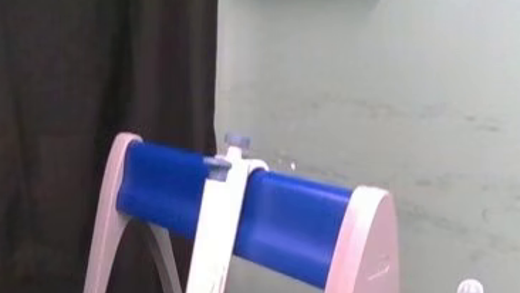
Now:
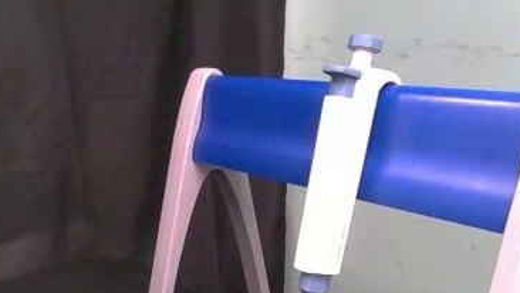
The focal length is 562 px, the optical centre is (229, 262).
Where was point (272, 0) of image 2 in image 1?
[204, 50]
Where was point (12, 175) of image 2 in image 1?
out of view
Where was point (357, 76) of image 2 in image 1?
[228, 166]
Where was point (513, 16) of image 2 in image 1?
[401, 82]
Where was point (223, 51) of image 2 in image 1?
[160, 96]
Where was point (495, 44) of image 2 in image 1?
[387, 104]
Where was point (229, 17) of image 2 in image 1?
[165, 64]
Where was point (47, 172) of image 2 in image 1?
out of view
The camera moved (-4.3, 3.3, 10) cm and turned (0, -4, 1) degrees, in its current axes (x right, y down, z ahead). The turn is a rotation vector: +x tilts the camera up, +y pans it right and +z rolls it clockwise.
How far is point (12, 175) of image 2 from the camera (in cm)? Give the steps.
In image 1: out of view, so can't triangulate
Estimated depth ≈ 70.8 cm
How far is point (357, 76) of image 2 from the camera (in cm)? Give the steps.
In image 1: (228, 166)
Lens distortion: small
Corrected for the turn = (228, 166) rotated by (0, 4, -1) degrees = (266, 165)
Parallax in x = 266 - 357 = -91 px
Pixels from centre = 266 - 229 = 37 px
Depth = (focal length * move right - pixels from centre * move ahead) / parallax = (562 * (-4.3) - 37 * 10) / (-91) = (-2416.6 - 370) / (-91) = -2786.6 / (-91) = 30.6 cm
